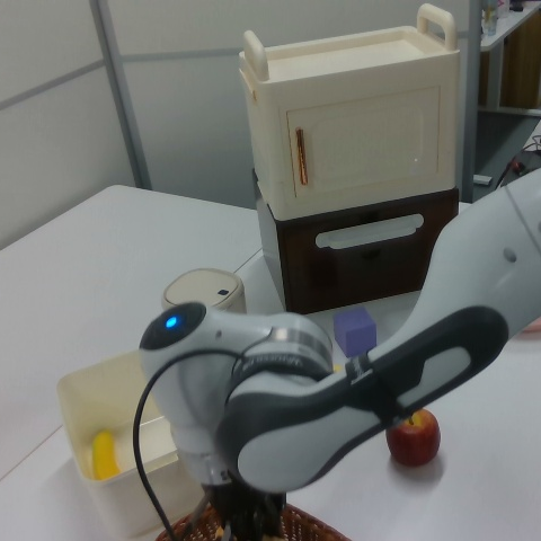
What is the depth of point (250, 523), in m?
0.748
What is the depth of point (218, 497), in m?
0.710
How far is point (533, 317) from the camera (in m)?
0.552
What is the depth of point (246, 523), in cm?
74.4
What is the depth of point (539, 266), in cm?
52.7
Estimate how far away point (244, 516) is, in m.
0.740
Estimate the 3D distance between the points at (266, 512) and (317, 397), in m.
0.301
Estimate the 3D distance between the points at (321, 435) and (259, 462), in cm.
5.4
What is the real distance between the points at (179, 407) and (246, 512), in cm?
16.3
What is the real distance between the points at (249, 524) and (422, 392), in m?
0.318
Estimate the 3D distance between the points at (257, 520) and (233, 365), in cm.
21.4
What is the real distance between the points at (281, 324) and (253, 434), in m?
0.128
